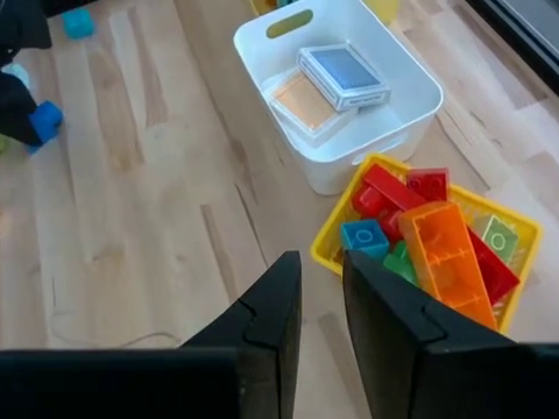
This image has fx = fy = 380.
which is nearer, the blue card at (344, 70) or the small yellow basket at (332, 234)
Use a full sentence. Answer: For the blue card at (344, 70) versus the small yellow basket at (332, 234), closer to the camera is the small yellow basket.
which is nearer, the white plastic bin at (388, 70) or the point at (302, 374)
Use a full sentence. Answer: For the white plastic bin at (388, 70) versus the point at (302, 374), closer to the camera is the point at (302, 374).
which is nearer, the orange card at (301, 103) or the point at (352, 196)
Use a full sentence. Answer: For the orange card at (301, 103) versus the point at (352, 196), closer to the camera is the point at (352, 196).
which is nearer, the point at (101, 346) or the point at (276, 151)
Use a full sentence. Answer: For the point at (101, 346) versus the point at (276, 151), closer to the camera is the point at (101, 346).
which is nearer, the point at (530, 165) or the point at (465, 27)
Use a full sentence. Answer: For the point at (530, 165) versus the point at (465, 27), closer to the camera is the point at (530, 165).
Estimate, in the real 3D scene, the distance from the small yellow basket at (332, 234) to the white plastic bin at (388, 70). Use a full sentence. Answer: The distance from the small yellow basket at (332, 234) to the white plastic bin at (388, 70) is 0.195 m.
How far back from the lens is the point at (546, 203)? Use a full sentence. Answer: The point at (546, 203) appears at a camera distance of 0.352 m.
